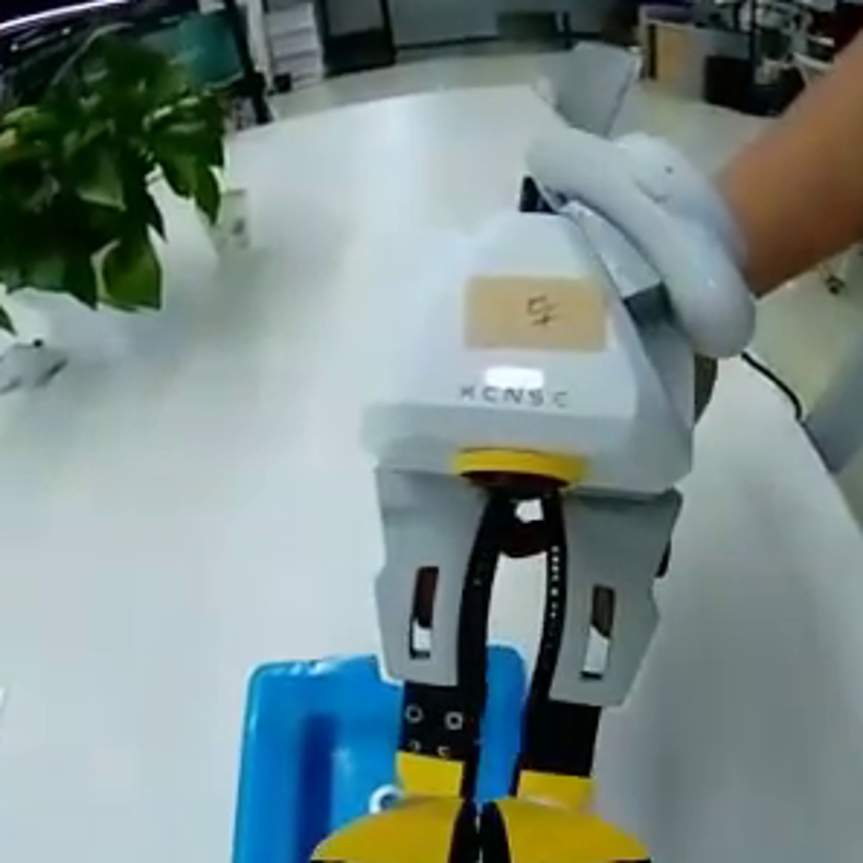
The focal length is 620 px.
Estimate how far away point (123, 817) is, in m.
0.262
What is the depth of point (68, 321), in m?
0.552
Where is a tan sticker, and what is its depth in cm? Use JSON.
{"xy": [515, 315], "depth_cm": 10.5}
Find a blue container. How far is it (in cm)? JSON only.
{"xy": [323, 716], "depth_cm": 28.9}
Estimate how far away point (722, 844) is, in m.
0.235
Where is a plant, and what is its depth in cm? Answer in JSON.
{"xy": [59, 213], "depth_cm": 39.2}
